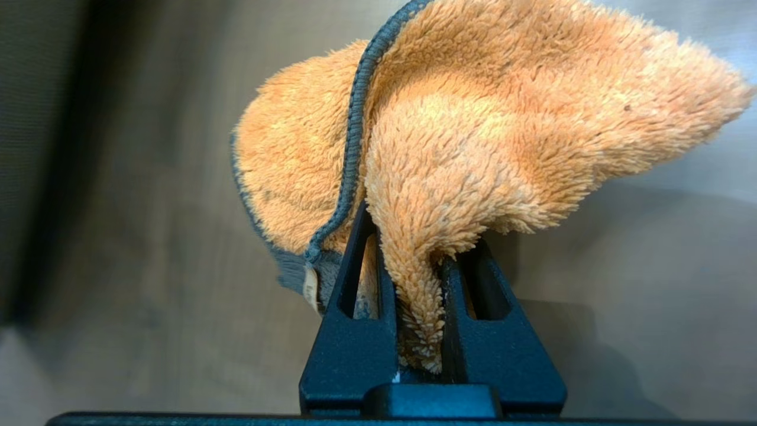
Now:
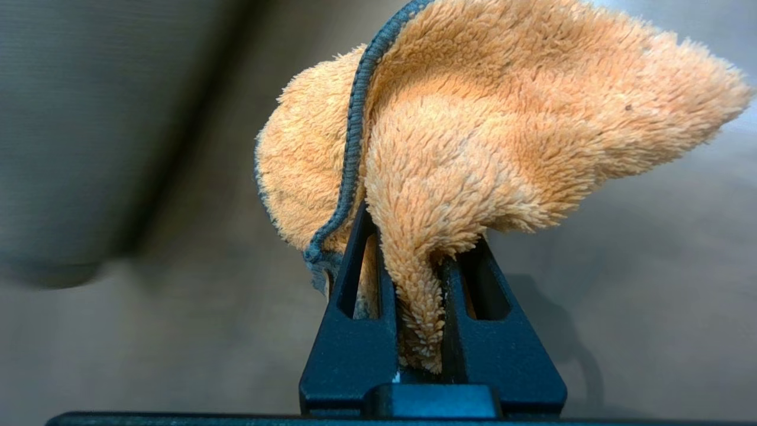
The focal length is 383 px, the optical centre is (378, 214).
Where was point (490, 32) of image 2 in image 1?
moved
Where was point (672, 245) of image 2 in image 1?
out of view
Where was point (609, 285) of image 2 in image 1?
[697, 352]
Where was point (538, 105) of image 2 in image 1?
moved
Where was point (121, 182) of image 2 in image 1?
out of view
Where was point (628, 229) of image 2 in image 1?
[724, 252]
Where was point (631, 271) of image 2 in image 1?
[739, 326]
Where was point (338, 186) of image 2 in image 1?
moved
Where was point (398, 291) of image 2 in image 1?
on the gripper
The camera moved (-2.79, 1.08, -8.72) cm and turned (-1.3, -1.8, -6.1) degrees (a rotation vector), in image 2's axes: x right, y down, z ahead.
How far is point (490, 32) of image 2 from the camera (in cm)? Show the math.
In image 1: it moved, so can't triangulate
Depth ≈ 8.8 cm
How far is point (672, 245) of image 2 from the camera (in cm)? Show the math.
In image 1: out of view, so can't triangulate
Depth ≈ 17.9 cm
